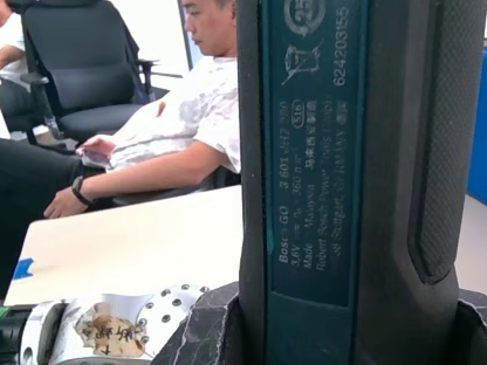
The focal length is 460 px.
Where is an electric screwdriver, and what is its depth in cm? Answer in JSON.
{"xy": [358, 124], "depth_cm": 5.8}
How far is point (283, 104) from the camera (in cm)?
6.0
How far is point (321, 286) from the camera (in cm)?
6.4
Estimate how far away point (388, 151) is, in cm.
5.8
